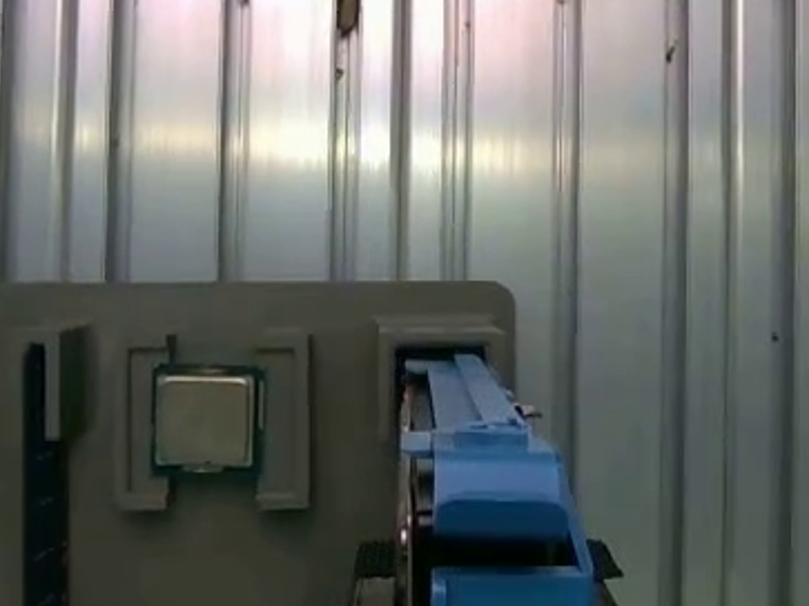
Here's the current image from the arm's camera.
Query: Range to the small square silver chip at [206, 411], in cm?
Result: Approx. 29.2 centimetres.
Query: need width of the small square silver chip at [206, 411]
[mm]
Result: Approx. 33 millimetres.
